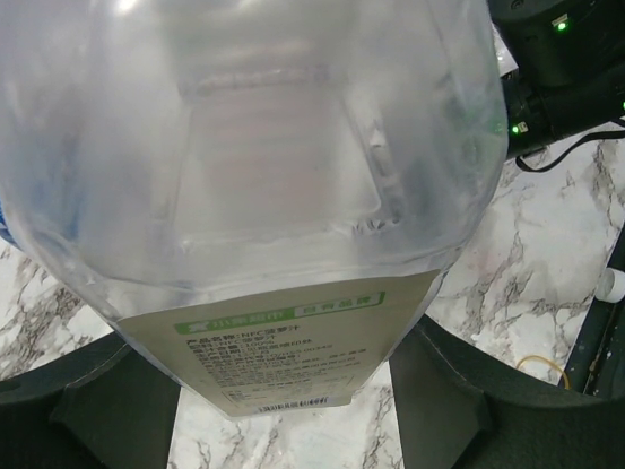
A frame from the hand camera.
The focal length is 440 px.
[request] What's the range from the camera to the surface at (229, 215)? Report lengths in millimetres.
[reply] about 79 millimetres
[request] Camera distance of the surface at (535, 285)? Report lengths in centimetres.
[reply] about 39.8 centimetres
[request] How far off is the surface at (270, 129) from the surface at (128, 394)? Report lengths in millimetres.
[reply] about 64 millimetres
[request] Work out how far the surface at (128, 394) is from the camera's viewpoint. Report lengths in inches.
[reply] about 3.7 inches
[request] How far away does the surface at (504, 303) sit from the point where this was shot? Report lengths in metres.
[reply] about 0.391 metres
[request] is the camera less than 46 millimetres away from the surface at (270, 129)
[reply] nope
